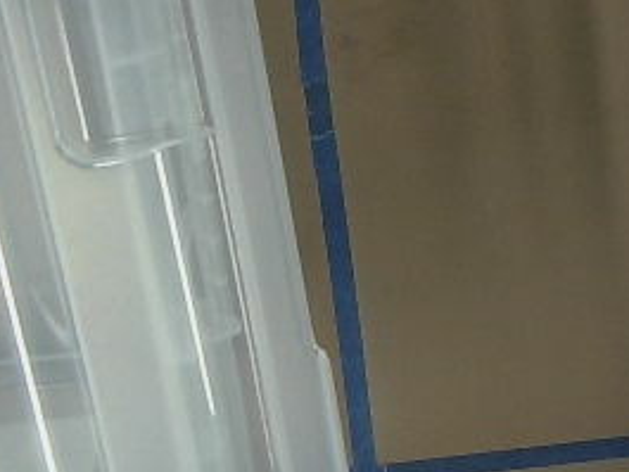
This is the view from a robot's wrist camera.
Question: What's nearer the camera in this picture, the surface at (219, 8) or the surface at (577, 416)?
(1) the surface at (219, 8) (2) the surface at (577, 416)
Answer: (1) the surface at (219, 8)

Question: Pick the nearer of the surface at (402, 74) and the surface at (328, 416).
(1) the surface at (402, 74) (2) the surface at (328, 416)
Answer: (2) the surface at (328, 416)

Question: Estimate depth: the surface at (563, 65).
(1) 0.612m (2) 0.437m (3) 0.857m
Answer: (2) 0.437m

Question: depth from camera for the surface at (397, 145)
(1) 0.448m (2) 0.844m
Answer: (1) 0.448m

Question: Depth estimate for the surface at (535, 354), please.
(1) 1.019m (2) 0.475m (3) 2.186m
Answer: (2) 0.475m

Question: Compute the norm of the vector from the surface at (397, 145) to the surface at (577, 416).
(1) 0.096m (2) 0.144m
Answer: (2) 0.144m

